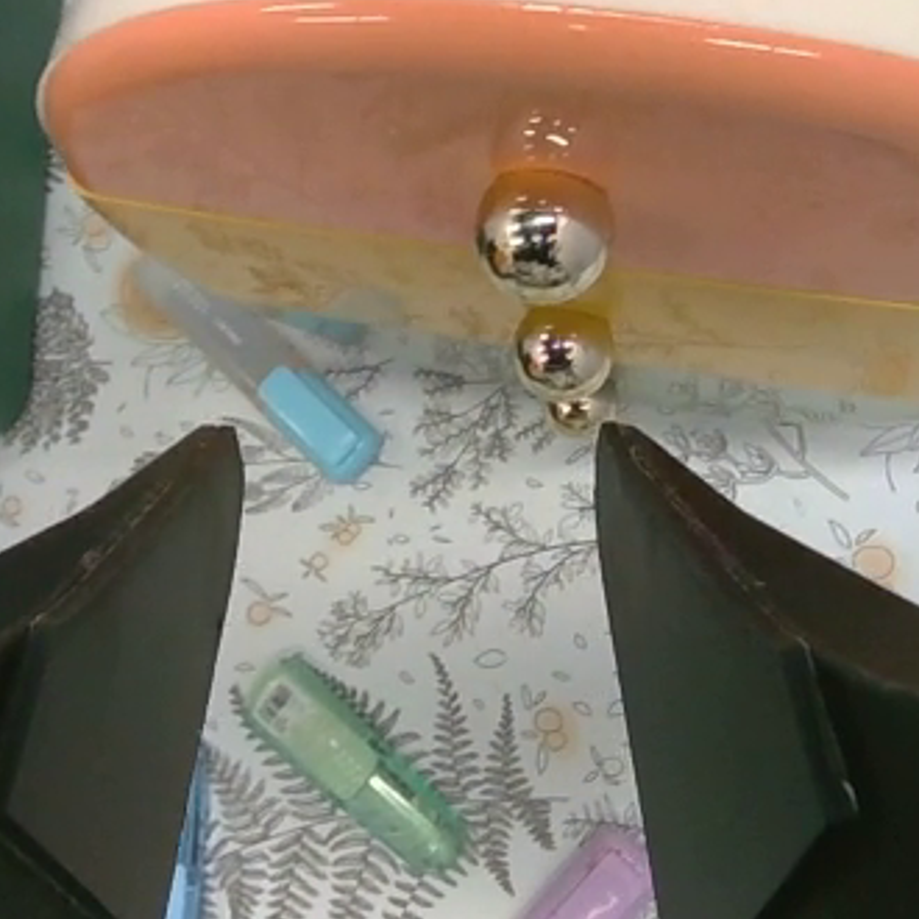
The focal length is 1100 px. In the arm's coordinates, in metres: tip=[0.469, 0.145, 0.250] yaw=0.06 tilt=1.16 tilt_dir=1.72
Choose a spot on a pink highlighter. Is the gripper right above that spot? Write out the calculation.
Pink highlighter: at (600, 892)
Where the gripper would land: (564, 556)
Offset right in the picture: about 0.008 m
Offset up in the picture: about -0.104 m
Picture right, in the arm's axes = (cos(yaw), sin(yaw)) = (cos(0.06), sin(0.06)) = (0.998, 0.060)
Picture up, in the arm's axes = (-sin(yaw), cos(yaw)) = (-0.060, 0.998)
Move = offset right * picture right + offset up * picture up = 0.008 * (0.998, 0.060) + (-0.104) * (-0.060, 0.998) = (0.014, -0.103) m
Target = tip + move = (0.469, 0.145) + (0.014, -0.103) = (0.483, 0.042) m
Length of the move = sqrt(0.014^2 + (-0.103)^2) = 0.104 m
Lined up (within 0.02 m)? 0.104 >= 0.02, so no
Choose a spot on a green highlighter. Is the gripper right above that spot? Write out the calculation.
Green highlighter: at (296, 711)
Where the gripper would land: (564, 556)
Offset right in the picture: about -0.089 m
Offset up in the picture: about -0.051 m
Picture right, in the arm's axes = (cos(yaw), sin(yaw)) = (cos(0.06), sin(0.06)) = (0.998, 0.060)
Picture up, in the arm's axes = (-sin(yaw), cos(yaw)) = (-0.060, 0.998)
Move = offset right * picture right + offset up * picture up = -0.089 * (0.998, 0.060) + (-0.051) * (-0.060, 0.998) = (-0.086, -0.056) m
Target = tip + move = (0.469, 0.145) + (-0.086, -0.056) = (0.383, 0.089) m
Length of the move = sqrt((-0.086)^2 + (-0.056)^2) = 0.103 m
Lined up (within 0.02 m)? 0.103 >= 0.02, so no
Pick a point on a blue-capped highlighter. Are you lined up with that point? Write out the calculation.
Blue-capped highlighter: at (240, 343)
Where the gripper would land: (564, 556)
Offset right in the picture: about -0.116 m
Offset up in the picture: about 0.076 m
Picture right, in the arm's axes = (cos(yaw), sin(yaw)) = (cos(0.06), sin(0.06)) = (0.998, 0.060)
Picture up, in the arm's axes = (-sin(yaw), cos(yaw)) = (-0.060, 0.998)
Move = offset right * picture right + offset up * picture up = -0.116 * (0.998, 0.060) + 0.076 * (-0.060, 0.998) = (-0.120, 0.069) m
Target = tip + move = (0.469, 0.145) + (-0.120, 0.069) = (0.349, 0.214) m
Length of the move = sqrt((-0.120)^2 + 0.069^2) = 0.138 m
Lined up (within 0.02 m)? 0.138 >= 0.02, so no
